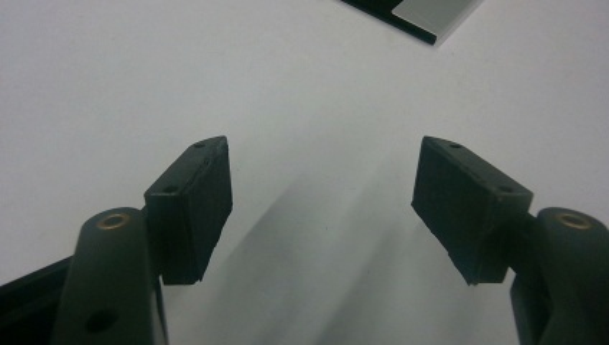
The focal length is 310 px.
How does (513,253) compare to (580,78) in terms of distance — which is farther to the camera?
(580,78)

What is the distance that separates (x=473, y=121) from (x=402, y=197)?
53 millimetres

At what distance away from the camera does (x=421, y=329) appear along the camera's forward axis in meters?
0.10

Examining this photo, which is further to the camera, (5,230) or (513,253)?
(5,230)

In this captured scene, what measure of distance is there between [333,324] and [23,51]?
21.0cm

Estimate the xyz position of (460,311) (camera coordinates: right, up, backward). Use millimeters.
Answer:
(51, -46, -102)

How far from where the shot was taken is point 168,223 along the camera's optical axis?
0.07 meters

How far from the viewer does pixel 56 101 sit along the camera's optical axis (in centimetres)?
15.0

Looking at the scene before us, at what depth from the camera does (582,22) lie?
17.0 cm

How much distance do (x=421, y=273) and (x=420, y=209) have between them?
2.4cm

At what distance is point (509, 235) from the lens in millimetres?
72

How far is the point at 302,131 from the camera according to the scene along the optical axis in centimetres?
13.9

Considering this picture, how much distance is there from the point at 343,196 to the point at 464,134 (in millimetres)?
62

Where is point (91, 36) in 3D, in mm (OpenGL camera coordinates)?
(-120, 76, -173)

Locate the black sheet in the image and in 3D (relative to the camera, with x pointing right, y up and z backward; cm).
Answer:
(422,16), at (6.7, 8.8, -17.5)

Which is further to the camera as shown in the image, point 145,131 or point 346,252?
point 145,131

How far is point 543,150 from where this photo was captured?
131mm

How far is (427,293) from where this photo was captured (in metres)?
0.10
